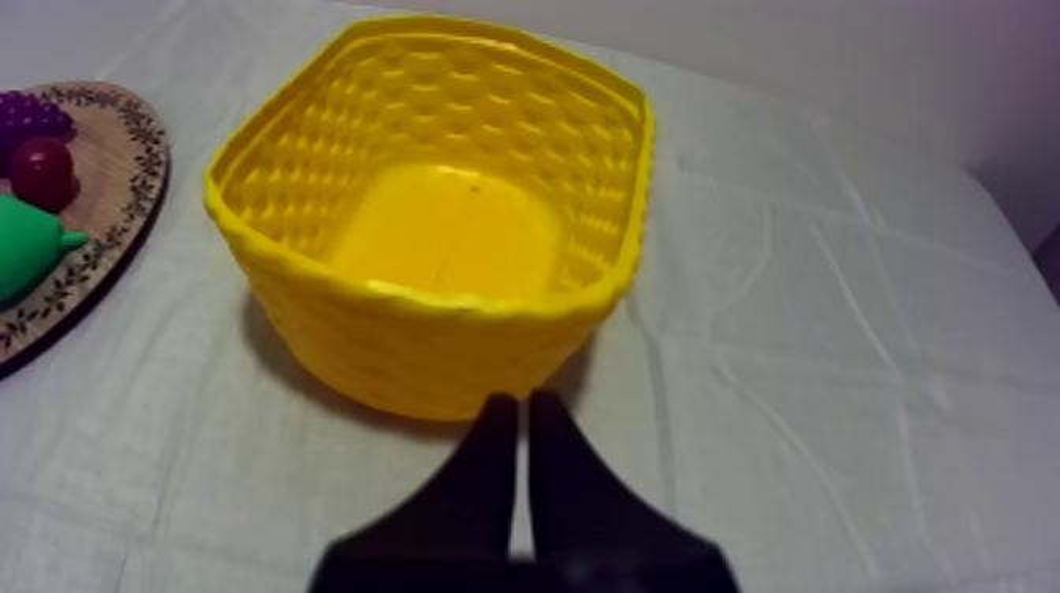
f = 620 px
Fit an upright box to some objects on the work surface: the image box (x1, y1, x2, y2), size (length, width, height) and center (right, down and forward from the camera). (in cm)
yellow plastic basket: [205, 17, 655, 420], [22.1, 18.1, 10.7], [-4.4, -4.6, 30.8] cm

